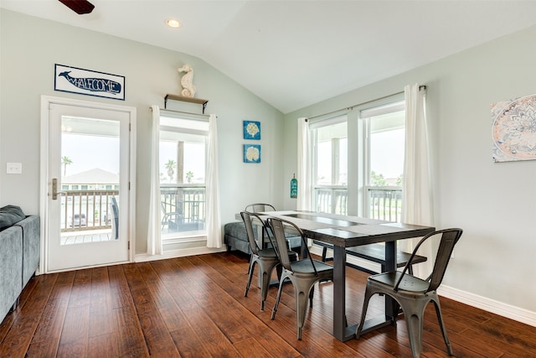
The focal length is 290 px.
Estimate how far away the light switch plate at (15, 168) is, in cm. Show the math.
Edges: (6, 168), (22, 168)
Actual span ≈ 18.3 cm
Span in pixels = 22 - 6 = 16 px
Depth = focal length * actual span / span in pixels = 290 * 18.3 / 16 = 331.7 cm
